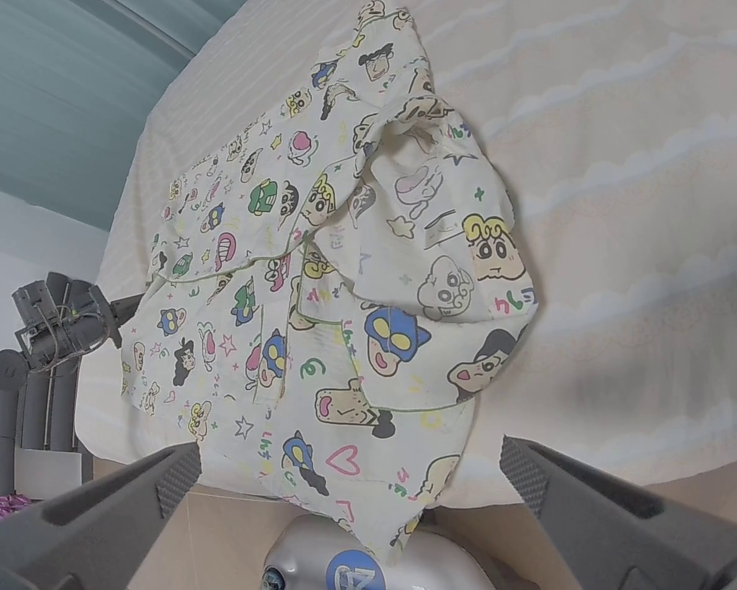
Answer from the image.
<question>whats closer to the camera pixel [235, 55] or pixel [238, 421]</question>
<answer>pixel [238, 421]</answer>
<question>Which sits in front relative to the camera, pixel [296, 100] or pixel [356, 304]?</question>
<answer>pixel [356, 304]</answer>
<question>How far back from the lens is pixel [354, 84]?</question>
<answer>306 mm</answer>
<question>What's the as-the-crow-flies distance from pixel [356, 304] to pixel [369, 319]?</question>
<answer>18 mm</answer>
<question>Estimate the camera's range to pixel [398, 152].</question>
<answer>235 mm</answer>
<question>How far does pixel [369, 319] lie from the point of view of this shot?</question>
<answer>207 mm</answer>
